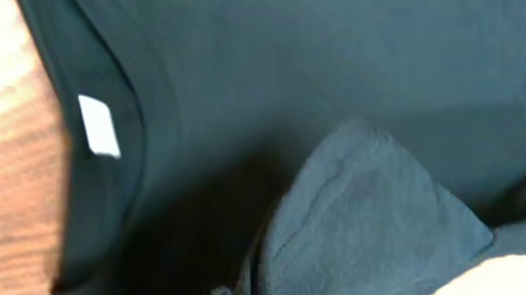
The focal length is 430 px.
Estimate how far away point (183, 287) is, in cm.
24.5
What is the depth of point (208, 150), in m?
0.246
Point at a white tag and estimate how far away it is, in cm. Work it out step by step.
Pixel: (102, 138)
Edges: (92, 98), (106, 155)
Apparent size = √((106 − 92)² + (155 − 98)²) = 59 px
Real size ≈ 3.1 cm
Depth = focal length × real size / apparent size = 430 × 3.1 / 59 = 22.6 cm
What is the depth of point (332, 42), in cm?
24.9
